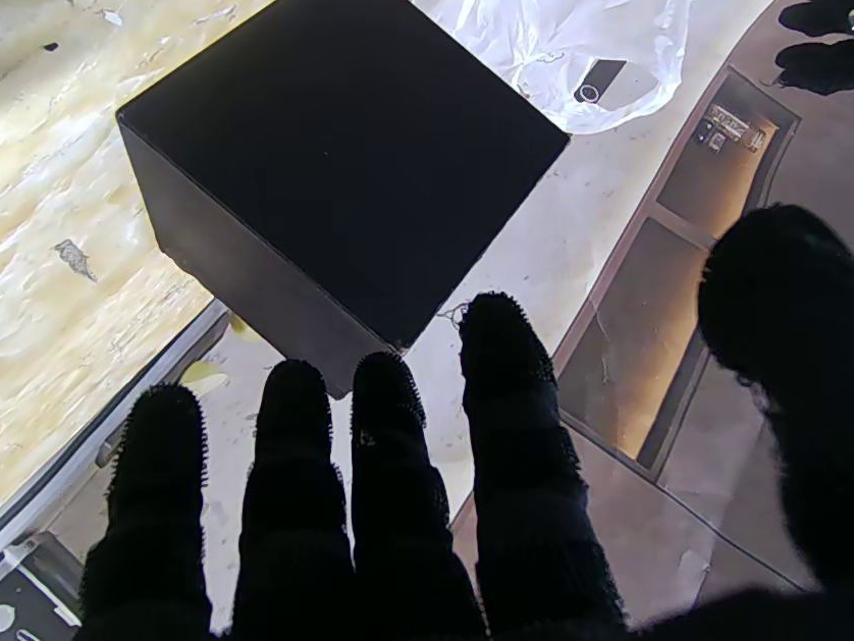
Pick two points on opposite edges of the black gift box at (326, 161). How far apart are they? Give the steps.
Actual size ≈ 14.3 cm
Edges: (198, 52), (464, 278)
Size in pixels = √((464 - 198)² + (278 - 52)²) = 349 px
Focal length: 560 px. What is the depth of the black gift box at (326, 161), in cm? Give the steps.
Distance from the camera = focal length · actual size / size in pixels = 560 · 14.3 / 349 = 22.9 cm
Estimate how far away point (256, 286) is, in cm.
26.6
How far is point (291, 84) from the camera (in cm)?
23.5
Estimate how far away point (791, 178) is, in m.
0.815
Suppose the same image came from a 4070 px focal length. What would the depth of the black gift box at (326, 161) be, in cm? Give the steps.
Distance from the camera = focal length · actual size / size in pixels = 4070 · 14.3 / 349 = 166.8 cm
